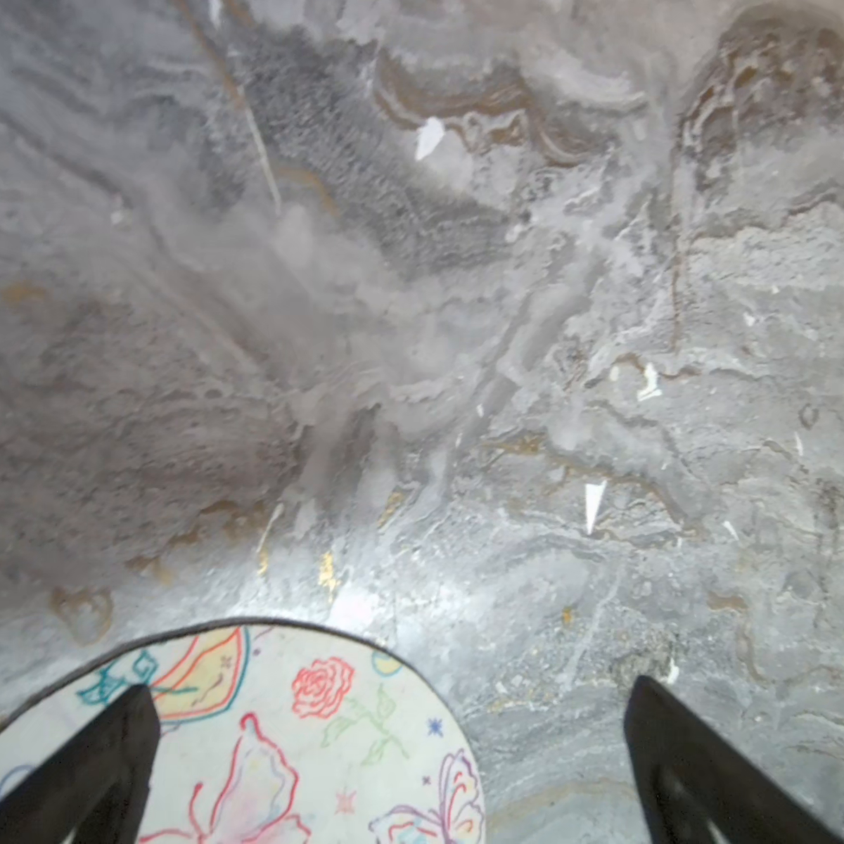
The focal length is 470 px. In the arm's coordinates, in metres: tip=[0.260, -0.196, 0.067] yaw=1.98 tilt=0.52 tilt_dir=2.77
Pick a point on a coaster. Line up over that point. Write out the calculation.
Coaster: at (311, 745)
Going straight down, the gripper lands at: (326, 588)
Gap right in the image ~ -0.005 m
Gap up in the image ~ -0.048 m
Image right, in the arm's axes = (cos(yaw), sin(yaw)) = (cos(1.98), sin(1.98)) = (-0.398, 0.917)
Image up, in the arm's axes = (-sin(yaw), cos(yaw)) = (-0.917, -0.398)
Move = gap right * image right + gap up * image up = -0.005 * (-0.398, 0.917) + (-0.048) * (-0.917, -0.398) = (0.046, 0.015) m
New position = tip + move = (0.260, -0.196) + (0.046, 0.015) = (0.306, -0.181) m
Distance to move = sqrt(0.046**2 + 0.015**2) = 0.048 m
Lined up to begin with (within 0.02 m)? 0.048 >= 0.02, so no
